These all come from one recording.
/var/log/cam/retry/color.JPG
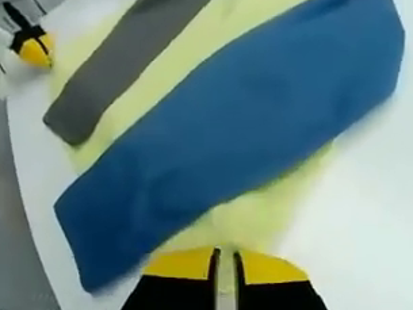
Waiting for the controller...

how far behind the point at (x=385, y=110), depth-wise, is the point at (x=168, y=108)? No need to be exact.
4 centimetres.
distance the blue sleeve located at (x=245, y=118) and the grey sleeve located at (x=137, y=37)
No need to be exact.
19 centimetres.
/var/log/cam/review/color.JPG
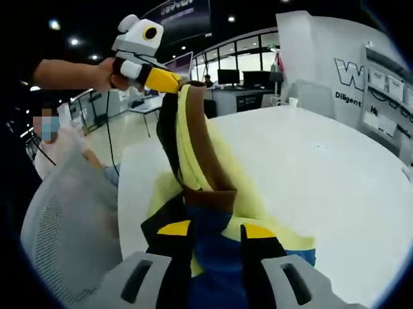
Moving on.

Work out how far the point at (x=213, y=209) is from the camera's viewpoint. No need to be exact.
13 centimetres.
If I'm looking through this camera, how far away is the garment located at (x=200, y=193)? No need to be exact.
13 centimetres.
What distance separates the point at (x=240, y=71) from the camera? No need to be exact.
356 centimetres.
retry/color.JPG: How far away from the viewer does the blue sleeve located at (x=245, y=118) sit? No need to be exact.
17 centimetres.
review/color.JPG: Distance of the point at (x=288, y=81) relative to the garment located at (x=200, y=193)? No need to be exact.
273 centimetres.
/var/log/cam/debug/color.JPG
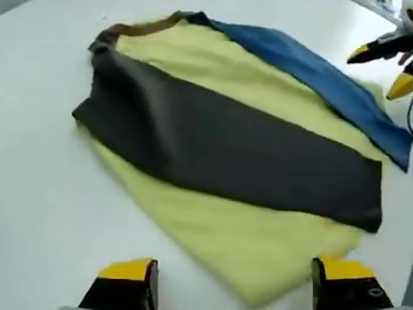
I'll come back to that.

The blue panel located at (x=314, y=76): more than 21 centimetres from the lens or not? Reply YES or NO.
YES.
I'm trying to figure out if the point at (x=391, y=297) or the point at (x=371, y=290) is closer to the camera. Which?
The point at (x=371, y=290).
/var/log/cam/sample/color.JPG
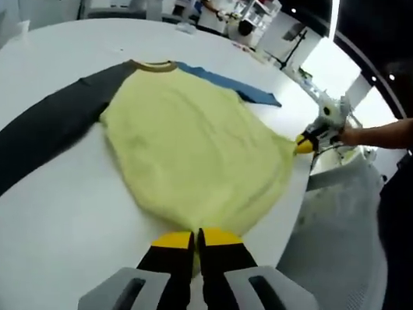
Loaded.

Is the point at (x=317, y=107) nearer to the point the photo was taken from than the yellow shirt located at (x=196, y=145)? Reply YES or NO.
NO.
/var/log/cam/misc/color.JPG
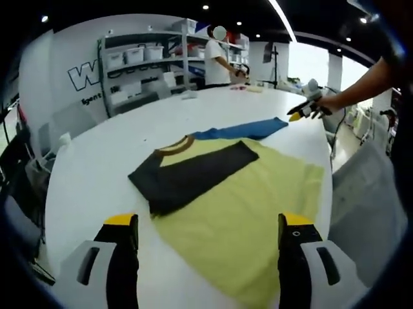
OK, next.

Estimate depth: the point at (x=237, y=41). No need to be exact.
347 centimetres.
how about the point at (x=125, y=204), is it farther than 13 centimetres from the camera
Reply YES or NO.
YES.
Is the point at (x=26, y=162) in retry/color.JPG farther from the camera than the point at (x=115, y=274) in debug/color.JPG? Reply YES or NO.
YES.
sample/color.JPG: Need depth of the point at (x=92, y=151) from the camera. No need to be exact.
17 centimetres.
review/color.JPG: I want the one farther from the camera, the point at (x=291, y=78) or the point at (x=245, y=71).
The point at (x=245, y=71).
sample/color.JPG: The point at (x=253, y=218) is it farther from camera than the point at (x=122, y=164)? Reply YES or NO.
YES.
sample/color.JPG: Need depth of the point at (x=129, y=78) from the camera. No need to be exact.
28 centimetres.
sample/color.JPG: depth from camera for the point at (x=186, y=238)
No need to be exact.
9 centimetres.
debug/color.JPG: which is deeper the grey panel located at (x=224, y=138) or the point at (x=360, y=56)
The point at (x=360, y=56).
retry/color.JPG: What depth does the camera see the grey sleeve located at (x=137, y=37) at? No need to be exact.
29 centimetres.
